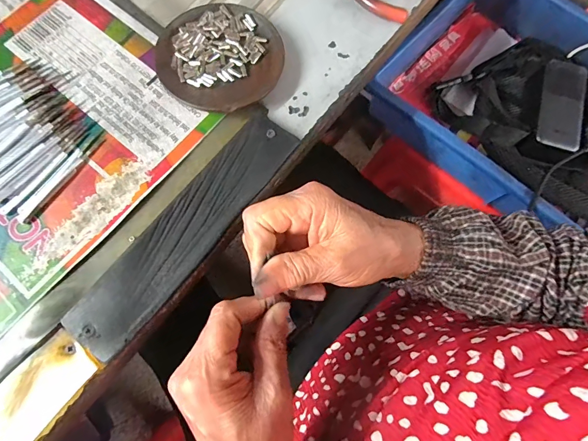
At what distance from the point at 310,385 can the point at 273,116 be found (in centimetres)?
26.6

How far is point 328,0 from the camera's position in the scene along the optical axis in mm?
355

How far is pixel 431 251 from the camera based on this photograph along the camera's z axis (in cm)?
24.2

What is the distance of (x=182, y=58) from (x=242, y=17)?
72mm

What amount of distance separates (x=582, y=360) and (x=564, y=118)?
0.379m

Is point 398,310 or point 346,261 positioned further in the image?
point 398,310

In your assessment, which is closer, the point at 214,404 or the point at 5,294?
the point at 214,404

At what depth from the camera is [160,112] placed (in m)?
0.311

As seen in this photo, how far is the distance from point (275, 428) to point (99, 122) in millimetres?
284

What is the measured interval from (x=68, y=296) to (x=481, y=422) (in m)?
0.291

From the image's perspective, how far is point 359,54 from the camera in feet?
1.104

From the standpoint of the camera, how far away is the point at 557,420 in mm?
177

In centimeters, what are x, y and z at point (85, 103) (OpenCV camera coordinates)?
(-19.1, -10.7, 31.1)

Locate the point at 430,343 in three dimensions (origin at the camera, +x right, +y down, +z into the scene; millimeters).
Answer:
(109, 99, 286)

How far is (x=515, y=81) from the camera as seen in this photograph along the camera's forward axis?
53.2 centimetres

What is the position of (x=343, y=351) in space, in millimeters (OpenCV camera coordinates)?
(47, 127, 343)

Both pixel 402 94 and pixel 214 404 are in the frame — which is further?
pixel 402 94

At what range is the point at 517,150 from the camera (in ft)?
1.504

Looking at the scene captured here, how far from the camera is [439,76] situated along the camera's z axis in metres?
0.526

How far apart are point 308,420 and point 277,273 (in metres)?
0.189

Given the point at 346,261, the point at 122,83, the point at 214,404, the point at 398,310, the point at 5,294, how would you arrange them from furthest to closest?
the point at 398,310 > the point at 122,83 > the point at 5,294 > the point at 346,261 > the point at 214,404

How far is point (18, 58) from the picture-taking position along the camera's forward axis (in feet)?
1.044

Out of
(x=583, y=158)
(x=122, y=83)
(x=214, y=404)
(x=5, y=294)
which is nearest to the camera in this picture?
(x=214, y=404)
